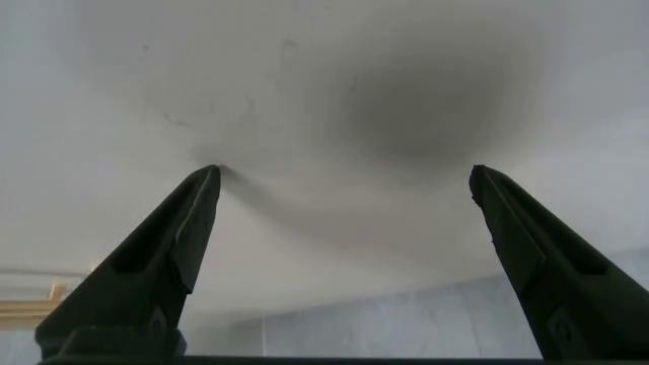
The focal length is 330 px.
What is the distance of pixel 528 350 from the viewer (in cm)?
51.3

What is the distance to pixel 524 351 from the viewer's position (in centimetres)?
51.1
